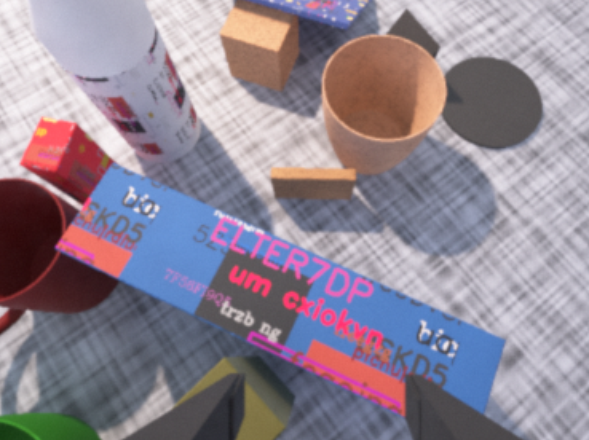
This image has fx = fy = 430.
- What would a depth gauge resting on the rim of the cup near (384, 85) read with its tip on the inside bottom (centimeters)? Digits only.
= 8.0
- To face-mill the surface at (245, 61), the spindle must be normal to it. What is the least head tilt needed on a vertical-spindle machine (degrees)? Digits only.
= 90
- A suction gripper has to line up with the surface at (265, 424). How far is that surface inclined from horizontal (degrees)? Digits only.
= 1
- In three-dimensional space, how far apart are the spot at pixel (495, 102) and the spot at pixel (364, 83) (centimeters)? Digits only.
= 12.4
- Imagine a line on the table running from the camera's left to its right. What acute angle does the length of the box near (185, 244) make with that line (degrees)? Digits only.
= 26
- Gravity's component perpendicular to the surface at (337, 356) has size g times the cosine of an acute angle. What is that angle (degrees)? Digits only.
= 0
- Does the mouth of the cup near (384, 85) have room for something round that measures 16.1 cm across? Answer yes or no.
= no
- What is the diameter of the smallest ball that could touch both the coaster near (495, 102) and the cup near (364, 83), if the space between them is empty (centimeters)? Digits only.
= 3.9
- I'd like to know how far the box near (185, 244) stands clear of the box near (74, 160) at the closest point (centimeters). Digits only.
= 3.5
